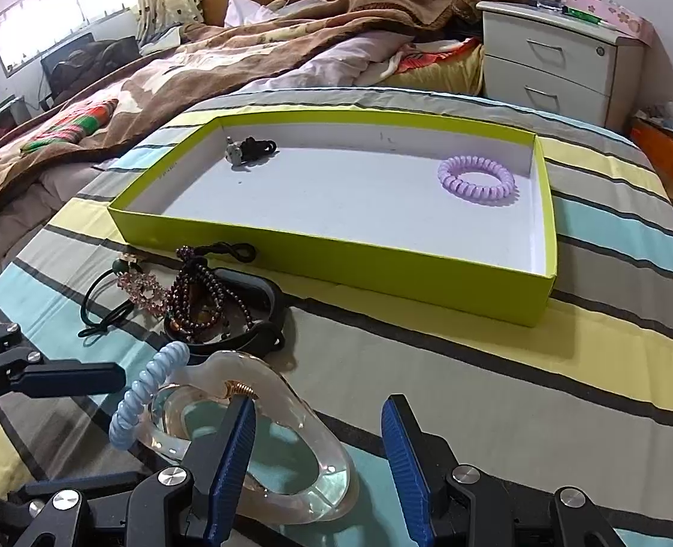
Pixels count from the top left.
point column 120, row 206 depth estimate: 235 mm
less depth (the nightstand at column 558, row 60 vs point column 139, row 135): point column 139, row 135
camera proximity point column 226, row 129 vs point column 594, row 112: point column 226, row 129
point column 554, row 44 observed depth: 668 mm
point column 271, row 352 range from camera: 165 mm
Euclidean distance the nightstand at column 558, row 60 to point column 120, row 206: 979 mm
